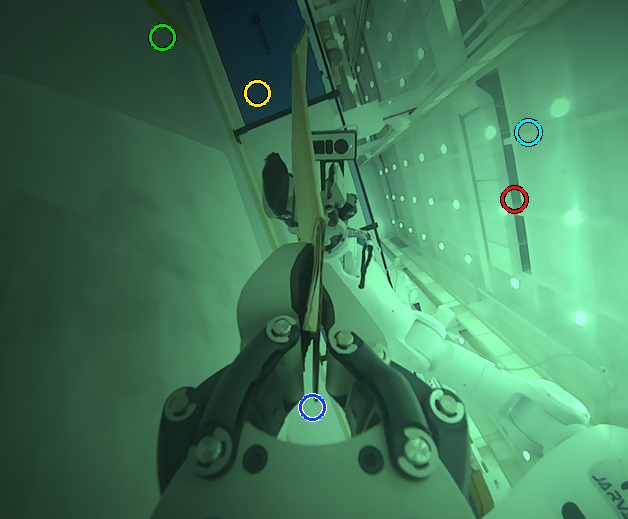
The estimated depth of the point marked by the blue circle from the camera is 2.62 m.
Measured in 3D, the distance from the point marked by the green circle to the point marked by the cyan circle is 4.62 m.
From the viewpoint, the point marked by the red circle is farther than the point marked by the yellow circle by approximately 1.56 m.
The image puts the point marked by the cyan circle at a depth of 3.80 m.
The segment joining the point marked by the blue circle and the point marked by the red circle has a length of 4.52 m.
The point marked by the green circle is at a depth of 1.88 m.
